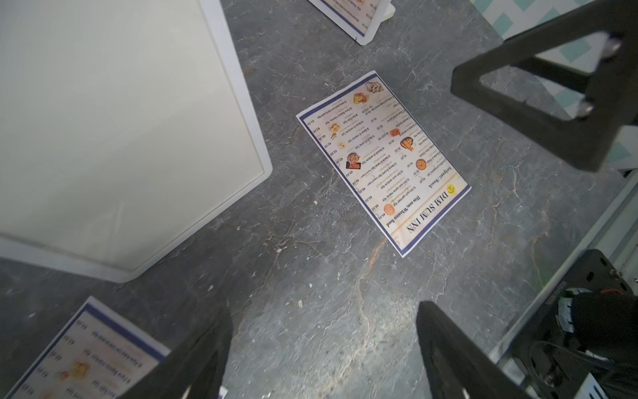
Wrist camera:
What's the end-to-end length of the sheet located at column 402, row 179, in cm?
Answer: 20.9 centimetres
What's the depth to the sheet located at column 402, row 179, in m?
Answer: 0.290 metres
